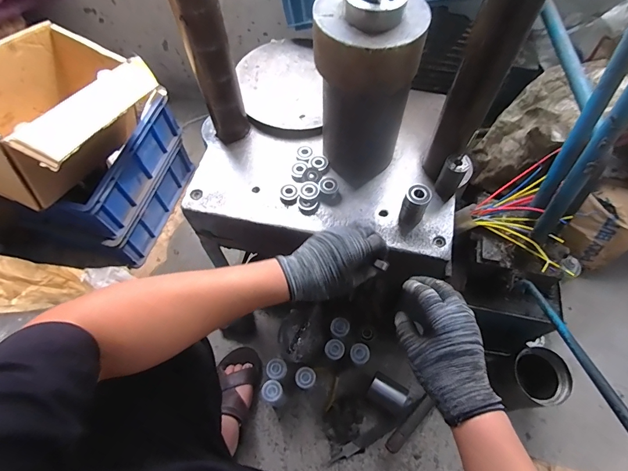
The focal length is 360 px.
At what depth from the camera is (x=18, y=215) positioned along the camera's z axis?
0.960 meters

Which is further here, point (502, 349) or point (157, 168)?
point (157, 168)

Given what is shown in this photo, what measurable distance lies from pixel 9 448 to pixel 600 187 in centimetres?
119.5

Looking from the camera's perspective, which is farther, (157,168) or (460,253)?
(157,168)

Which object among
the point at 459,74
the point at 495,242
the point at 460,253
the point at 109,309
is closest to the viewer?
the point at 109,309

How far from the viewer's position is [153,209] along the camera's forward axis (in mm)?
1064

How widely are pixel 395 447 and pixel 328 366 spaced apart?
0.781ft

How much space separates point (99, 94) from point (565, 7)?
43.39 inches

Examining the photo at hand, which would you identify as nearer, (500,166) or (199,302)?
(199,302)

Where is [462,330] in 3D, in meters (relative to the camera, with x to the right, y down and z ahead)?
(0.163, 0.104, 0.386)

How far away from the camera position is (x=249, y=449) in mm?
831

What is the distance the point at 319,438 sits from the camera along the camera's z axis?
83.5 cm

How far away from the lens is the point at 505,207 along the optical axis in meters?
0.657

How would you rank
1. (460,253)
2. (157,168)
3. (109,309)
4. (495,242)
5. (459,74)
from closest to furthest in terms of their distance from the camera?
(109,309)
(459,74)
(495,242)
(460,253)
(157,168)

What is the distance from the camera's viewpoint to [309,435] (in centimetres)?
84.0

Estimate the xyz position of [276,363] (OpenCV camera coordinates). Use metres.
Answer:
(-0.081, 0.285, 0.803)

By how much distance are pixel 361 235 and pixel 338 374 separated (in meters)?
0.532

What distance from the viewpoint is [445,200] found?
2.054 feet

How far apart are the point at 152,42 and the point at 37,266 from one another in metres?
0.832

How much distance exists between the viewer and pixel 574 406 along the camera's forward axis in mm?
826

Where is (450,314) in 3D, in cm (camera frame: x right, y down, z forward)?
(15.4, 8.9, 39.5)

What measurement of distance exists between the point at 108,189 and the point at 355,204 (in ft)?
1.955

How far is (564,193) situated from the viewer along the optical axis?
0.530 metres
